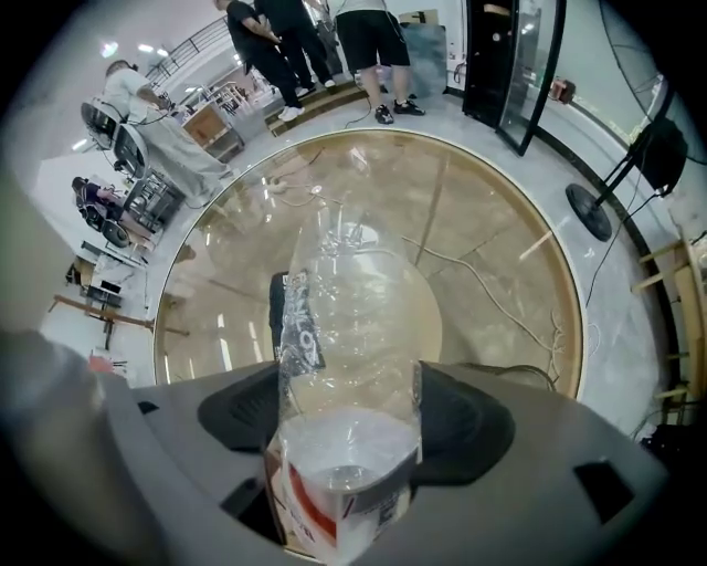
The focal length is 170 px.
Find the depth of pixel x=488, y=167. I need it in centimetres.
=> 15.6 cm
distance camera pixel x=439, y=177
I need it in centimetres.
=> 22.6 cm
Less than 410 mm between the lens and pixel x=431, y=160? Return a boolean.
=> true
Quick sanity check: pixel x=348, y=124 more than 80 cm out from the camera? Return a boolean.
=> true
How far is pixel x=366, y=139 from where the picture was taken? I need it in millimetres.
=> 215 mm
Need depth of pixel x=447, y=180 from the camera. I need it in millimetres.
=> 222 mm
